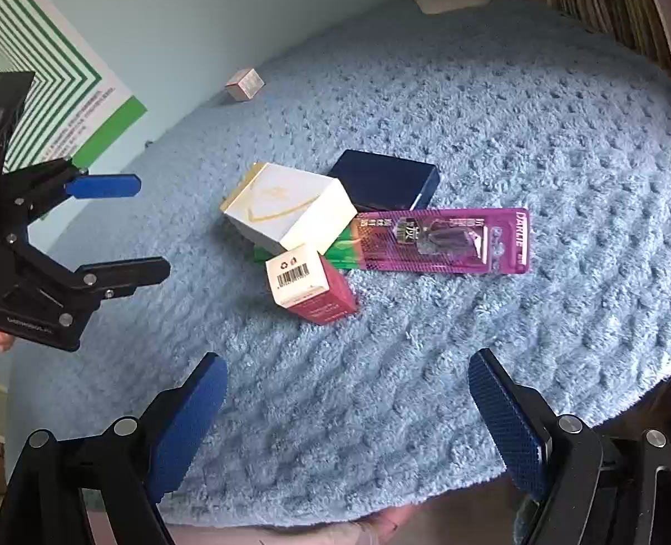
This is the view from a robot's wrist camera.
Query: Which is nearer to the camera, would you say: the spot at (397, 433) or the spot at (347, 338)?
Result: The spot at (397, 433)
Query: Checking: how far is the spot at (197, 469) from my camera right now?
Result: 253 millimeters
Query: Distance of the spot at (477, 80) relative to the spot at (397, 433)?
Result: 380 millimeters
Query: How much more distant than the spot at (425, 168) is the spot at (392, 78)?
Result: 122 millimeters
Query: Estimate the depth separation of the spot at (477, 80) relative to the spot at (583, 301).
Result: 141 millimeters
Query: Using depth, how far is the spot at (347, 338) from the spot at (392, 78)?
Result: 342 millimeters
